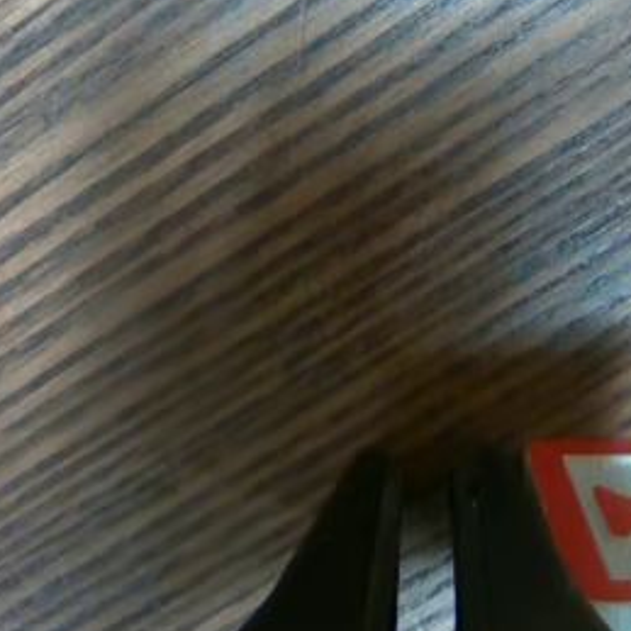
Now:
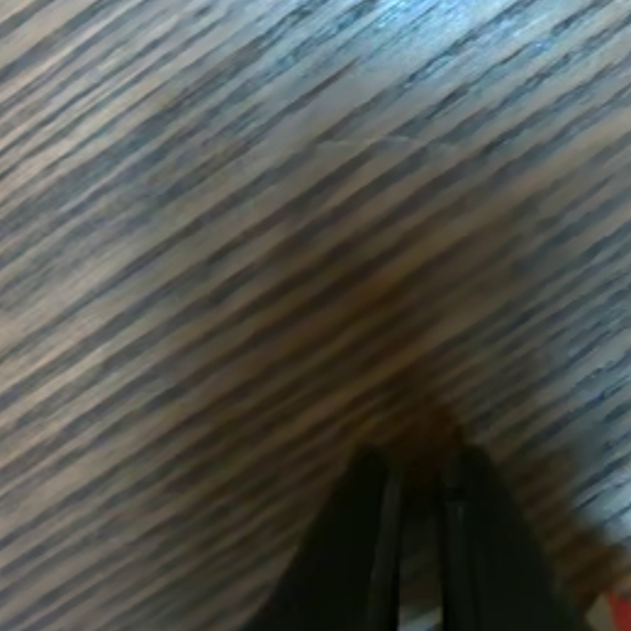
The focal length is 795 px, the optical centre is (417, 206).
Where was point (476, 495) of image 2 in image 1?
on the gripper
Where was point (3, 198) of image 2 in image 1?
out of view
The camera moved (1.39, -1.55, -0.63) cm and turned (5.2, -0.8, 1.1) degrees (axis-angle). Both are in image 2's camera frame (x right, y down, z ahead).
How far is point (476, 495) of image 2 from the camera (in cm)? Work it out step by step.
Match in image 1: it moves with the camera, so can't triangulate
Depth by eye ~ 8.0 cm
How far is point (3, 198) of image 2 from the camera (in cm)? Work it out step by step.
Match in image 1: out of view, so can't triangulate
Depth by eye ~ 9.4 cm
